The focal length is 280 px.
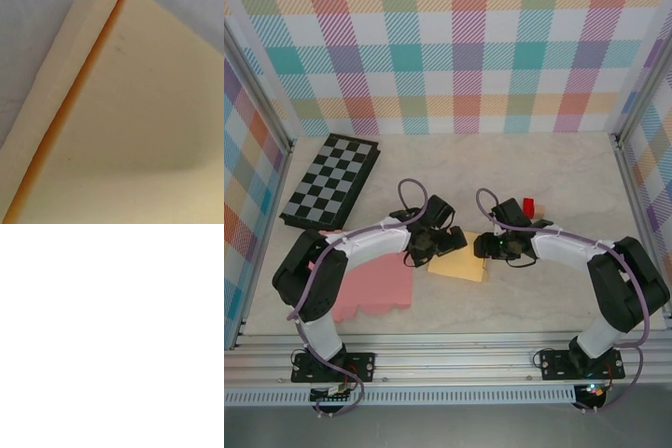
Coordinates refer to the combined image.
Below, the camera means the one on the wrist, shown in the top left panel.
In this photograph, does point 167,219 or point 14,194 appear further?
point 167,219

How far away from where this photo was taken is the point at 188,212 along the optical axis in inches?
5.60

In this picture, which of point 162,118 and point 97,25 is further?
point 162,118

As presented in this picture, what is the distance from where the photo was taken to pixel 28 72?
0.115 meters

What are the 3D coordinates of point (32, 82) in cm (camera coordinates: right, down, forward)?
(-3.4, -1.3, 11.7)

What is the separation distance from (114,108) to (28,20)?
0.050m

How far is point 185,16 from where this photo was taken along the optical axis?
14.1 centimetres

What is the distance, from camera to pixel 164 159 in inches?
5.05

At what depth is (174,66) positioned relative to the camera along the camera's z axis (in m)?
0.120

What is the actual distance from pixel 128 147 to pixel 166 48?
44mm

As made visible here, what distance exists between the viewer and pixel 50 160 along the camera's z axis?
10.4 cm

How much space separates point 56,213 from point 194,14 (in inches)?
4.53

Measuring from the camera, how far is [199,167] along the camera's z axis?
0.139 metres

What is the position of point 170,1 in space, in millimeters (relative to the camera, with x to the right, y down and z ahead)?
(28, -54, 135)

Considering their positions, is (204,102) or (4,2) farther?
(204,102)

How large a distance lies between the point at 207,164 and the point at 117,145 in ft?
0.173

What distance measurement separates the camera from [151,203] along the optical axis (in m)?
0.131
